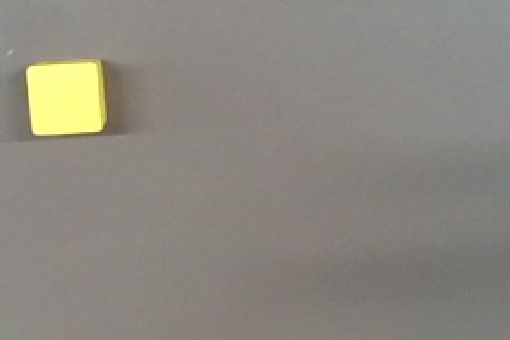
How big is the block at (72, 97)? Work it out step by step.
Actual span ≈ 5.6 cm
Edge pixels: (26, 101), (105, 95)
Span in pixels = √((105 − 26)² + (101 − 95)²) = 79 px
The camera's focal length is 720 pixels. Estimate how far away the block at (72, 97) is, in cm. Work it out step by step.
Distance from the camera = focal length × actual span / span in pixels = 720 × 5.6 / 79 = 51.0 cm
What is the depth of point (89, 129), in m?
0.508
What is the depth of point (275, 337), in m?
0.602
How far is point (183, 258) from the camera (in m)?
0.584
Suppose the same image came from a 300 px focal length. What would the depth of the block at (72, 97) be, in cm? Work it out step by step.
Distance from the camera = focal length × actual span / span in pixels = 300 × 5.6 / 79 = 21.3 cm
